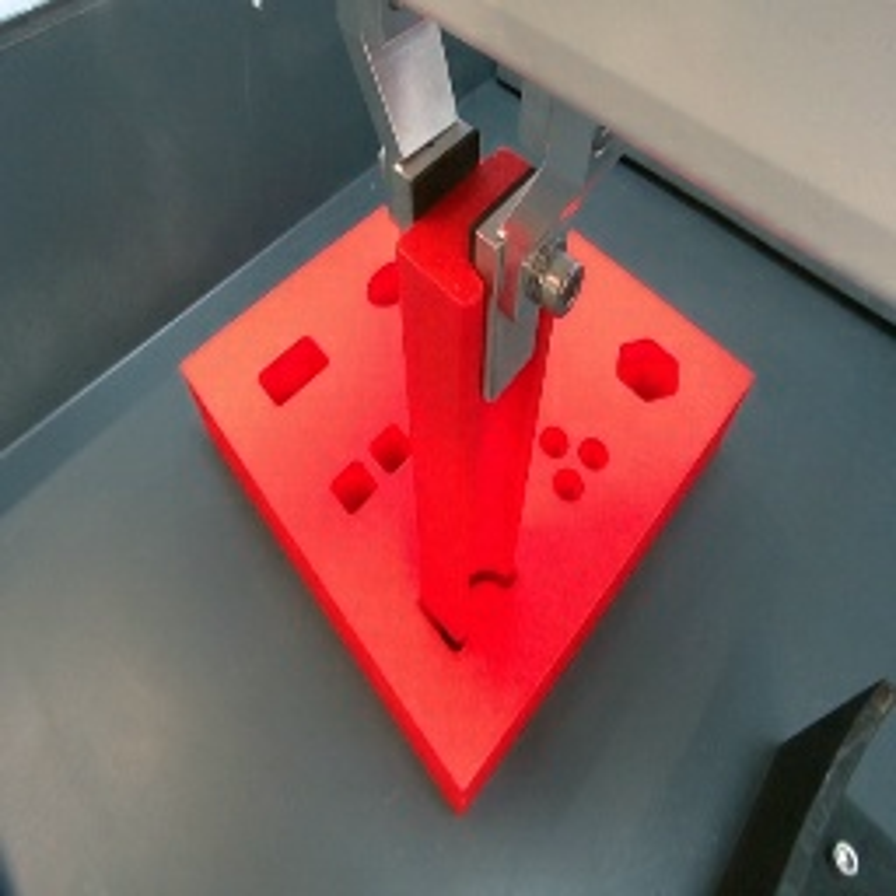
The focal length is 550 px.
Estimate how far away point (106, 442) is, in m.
0.341
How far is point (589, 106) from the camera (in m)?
0.078
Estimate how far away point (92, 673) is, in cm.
27.7
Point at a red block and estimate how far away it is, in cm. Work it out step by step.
Location: (302, 393)
Edge pixels: (273, 292), (611, 597)
Apparent size = sqrt((611 - 273)^2 + (597 - 292)^2) = 455 px
True size ≈ 22.8 cm
Depth = focal length * true size / apparent size = 550 * 22.8 / 455 = 27.6 cm
